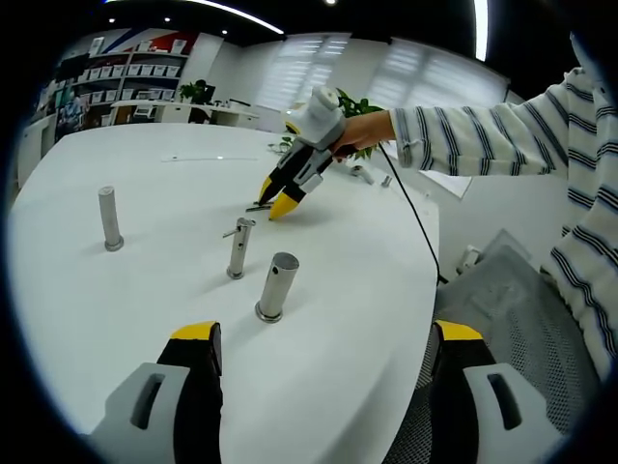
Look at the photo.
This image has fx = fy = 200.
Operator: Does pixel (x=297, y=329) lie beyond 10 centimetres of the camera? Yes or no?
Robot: yes
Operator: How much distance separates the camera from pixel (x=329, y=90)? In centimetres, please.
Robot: 21.5 centimetres
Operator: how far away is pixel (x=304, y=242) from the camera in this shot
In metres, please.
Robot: 0.296 metres
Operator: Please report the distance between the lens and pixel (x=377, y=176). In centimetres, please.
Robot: 126.2 centimetres
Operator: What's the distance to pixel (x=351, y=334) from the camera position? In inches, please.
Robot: 7.4 inches
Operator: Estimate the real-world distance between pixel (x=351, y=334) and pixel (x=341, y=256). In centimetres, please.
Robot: 13.3 centimetres
